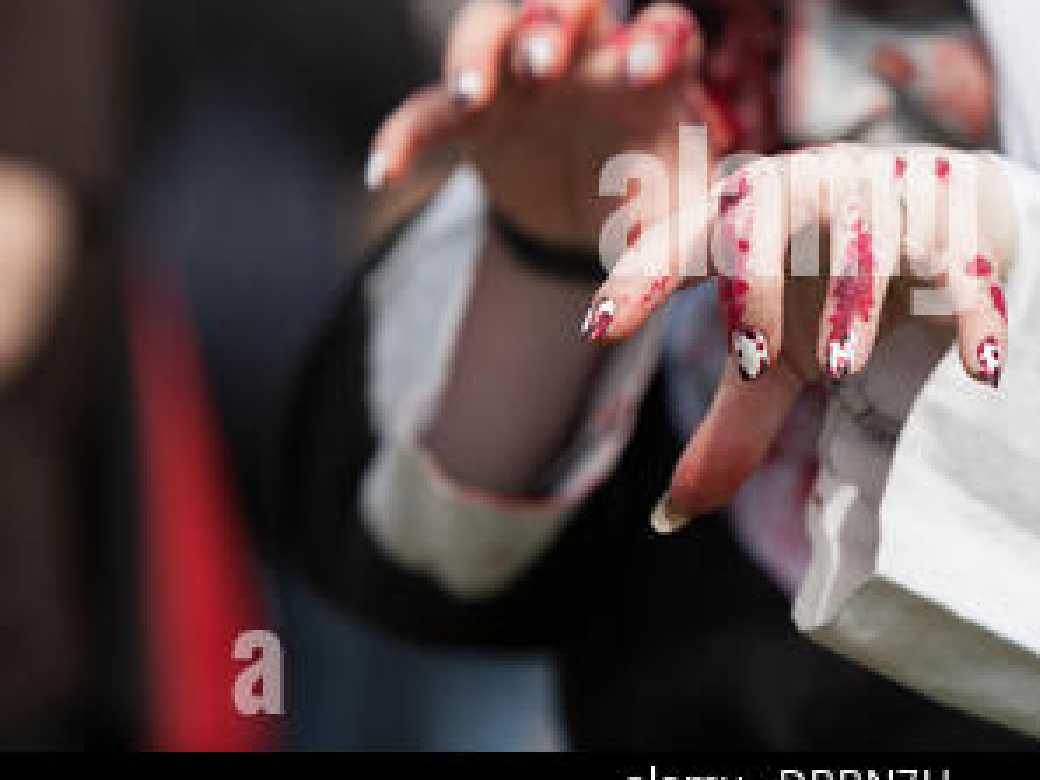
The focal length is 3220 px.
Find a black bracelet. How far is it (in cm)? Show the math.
Pixel: (544, 253)
Opposite edges: (488, 222), (600, 281)
Size in pixels = √((600 − 488)² + (281 − 222)²) = 127 px
Actual size ≈ 5.2 cm
Distance = focal length × actual size ÷ size in pixels = 3220 × 5.2 ÷ 127 = 131.8 cm
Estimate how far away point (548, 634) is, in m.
1.40
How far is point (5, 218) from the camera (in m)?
1.78
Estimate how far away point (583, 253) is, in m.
1.30
